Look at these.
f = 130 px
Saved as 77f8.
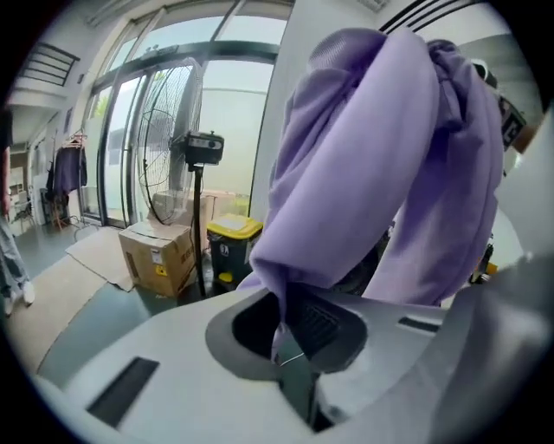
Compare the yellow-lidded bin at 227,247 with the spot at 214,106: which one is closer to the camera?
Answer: It's the yellow-lidded bin at 227,247.
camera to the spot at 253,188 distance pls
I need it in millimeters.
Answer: Depth: 1176 millimetres.
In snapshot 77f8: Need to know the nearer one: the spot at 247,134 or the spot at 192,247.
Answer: The spot at 192,247, I think.
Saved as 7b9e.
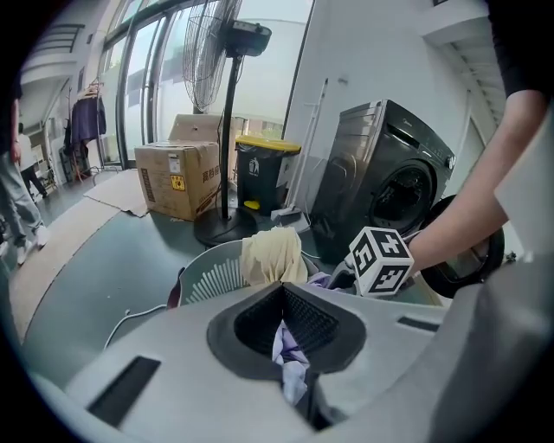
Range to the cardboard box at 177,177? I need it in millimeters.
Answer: It's about 613 millimetres away.
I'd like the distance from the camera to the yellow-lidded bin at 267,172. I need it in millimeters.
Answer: 827 millimetres from the camera.
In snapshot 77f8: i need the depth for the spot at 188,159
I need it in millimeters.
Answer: About 513 millimetres from the camera.
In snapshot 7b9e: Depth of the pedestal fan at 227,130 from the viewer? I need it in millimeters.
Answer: That's 527 millimetres.
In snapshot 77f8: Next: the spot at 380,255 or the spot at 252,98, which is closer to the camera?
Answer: That's the spot at 380,255.
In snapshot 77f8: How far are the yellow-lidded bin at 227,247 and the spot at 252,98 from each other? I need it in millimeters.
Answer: Best guess: 1605 millimetres.
